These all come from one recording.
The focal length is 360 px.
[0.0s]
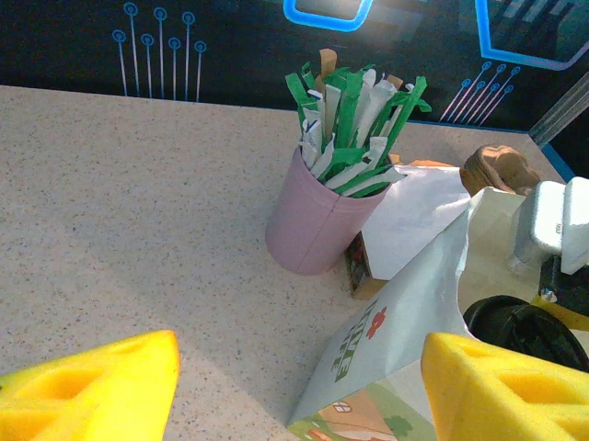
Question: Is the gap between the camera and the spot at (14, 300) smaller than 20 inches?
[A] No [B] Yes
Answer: [B] Yes

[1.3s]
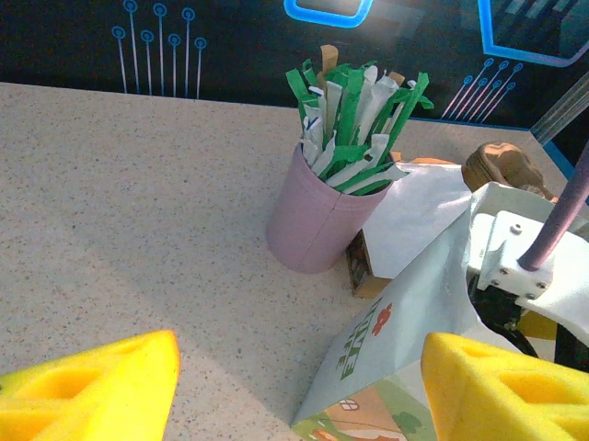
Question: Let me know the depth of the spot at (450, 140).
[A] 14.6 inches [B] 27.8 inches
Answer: [B] 27.8 inches

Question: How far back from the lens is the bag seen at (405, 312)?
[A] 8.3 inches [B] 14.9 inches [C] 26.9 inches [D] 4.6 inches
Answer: [A] 8.3 inches

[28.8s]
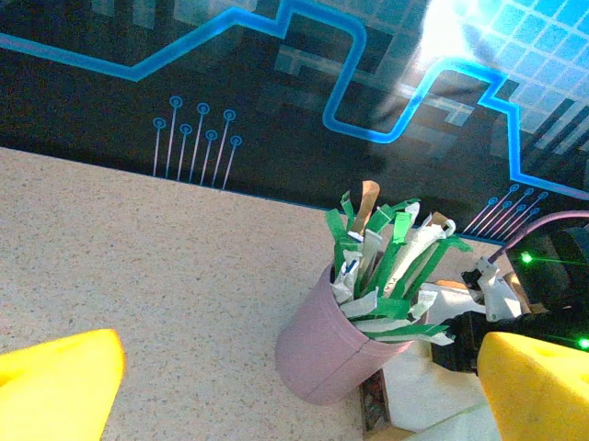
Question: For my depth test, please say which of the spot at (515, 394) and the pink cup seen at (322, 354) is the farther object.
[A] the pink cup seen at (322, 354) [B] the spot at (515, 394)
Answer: [A] the pink cup seen at (322, 354)

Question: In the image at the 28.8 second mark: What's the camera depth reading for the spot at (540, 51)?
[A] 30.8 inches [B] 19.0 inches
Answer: [B] 19.0 inches

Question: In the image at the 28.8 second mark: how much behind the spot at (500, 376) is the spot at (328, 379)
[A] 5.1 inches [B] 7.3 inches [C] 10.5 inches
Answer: [C] 10.5 inches

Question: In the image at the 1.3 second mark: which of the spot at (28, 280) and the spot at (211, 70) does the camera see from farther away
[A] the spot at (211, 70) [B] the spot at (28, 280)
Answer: [A] the spot at (211, 70)

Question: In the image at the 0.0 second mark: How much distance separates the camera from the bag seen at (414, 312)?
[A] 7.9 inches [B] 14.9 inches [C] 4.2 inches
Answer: [A] 7.9 inches

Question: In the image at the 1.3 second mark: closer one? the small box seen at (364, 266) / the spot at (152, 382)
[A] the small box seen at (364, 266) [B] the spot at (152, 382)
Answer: [B] the spot at (152, 382)

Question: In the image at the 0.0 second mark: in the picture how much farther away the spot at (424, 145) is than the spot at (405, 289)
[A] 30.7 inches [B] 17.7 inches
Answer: [B] 17.7 inches

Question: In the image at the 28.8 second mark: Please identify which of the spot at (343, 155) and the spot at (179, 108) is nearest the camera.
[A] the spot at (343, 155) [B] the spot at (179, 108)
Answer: [B] the spot at (179, 108)

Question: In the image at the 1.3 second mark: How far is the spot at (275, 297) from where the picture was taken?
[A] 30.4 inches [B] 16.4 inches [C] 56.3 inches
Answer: [B] 16.4 inches

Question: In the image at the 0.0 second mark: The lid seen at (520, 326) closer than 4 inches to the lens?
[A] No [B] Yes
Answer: [A] No

